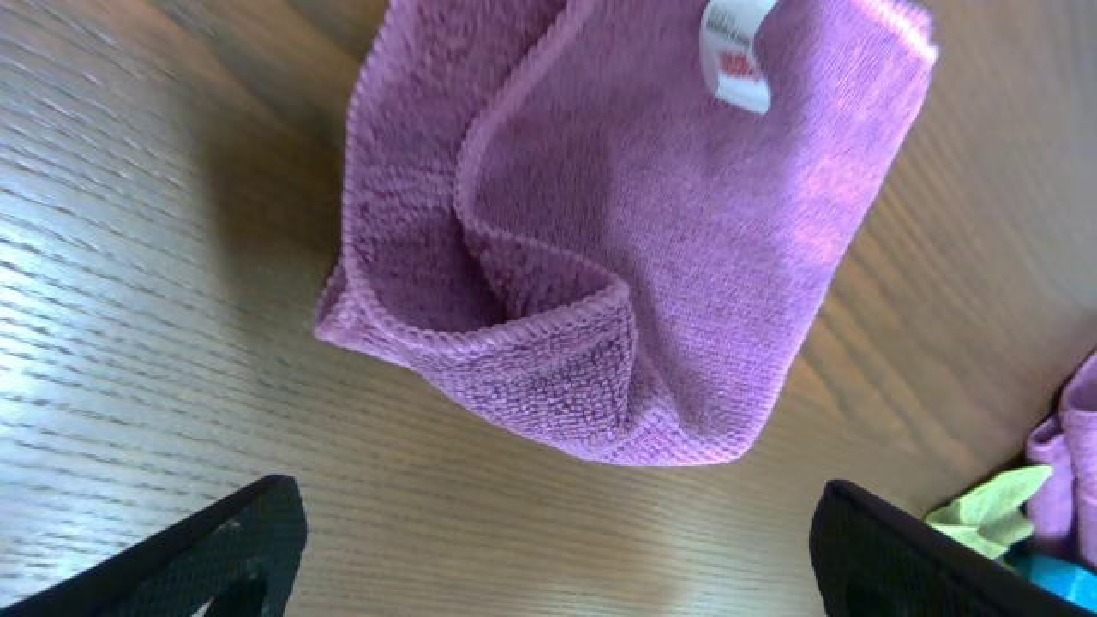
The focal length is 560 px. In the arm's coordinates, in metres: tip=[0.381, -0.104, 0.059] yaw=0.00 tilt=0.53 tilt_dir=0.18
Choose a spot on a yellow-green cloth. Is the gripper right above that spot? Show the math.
Yellow-green cloth: pixel (988, 515)
Going straight down, the gripper lands at: (491, 439)
Gap right in the image ≈ 0.392 m
Gap up in the image ≈ -0.209 m
Image right, in the arm's axes = (cos(yaw), sin(yaw)) = (cos(0.00), sin(0.00)) = (1.000, 0.000)
Image up, in the arm's axes = (-sin(yaw), cos(yaw)) = (0.000, 1.000)
Move = gap right × image right + gap up × image up = 0.392 × (1.000, 0.000) + (-0.209) × (0.000, 1.000) = (0.392, -0.209) m
Goal = tip + move = (0.381, -0.104) + (0.392, -0.209) = (0.773, -0.313) m
Distance to move = √(0.392² + (-0.209)²) = 0.444 m
Lined up (within 0.02 m)? 0.444 ≥ 0.02, so no
